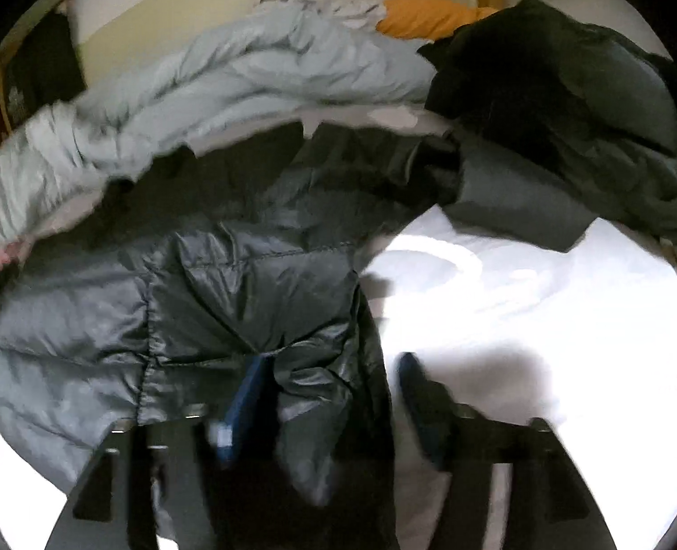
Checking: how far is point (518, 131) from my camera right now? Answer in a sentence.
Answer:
The camera depth at point (518, 131) is 21.5 cm.
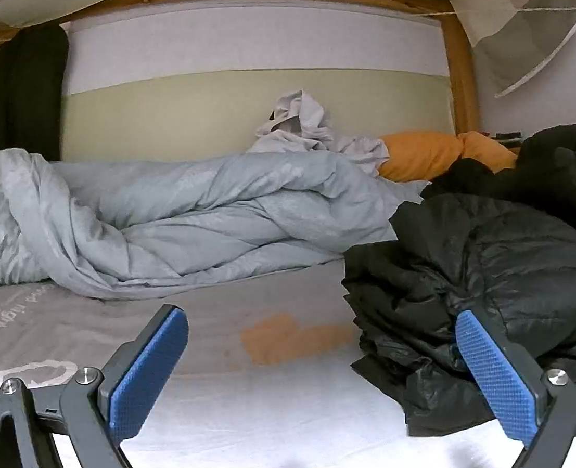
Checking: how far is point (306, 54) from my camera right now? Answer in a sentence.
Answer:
The camera depth at point (306, 54) is 95.4 cm.
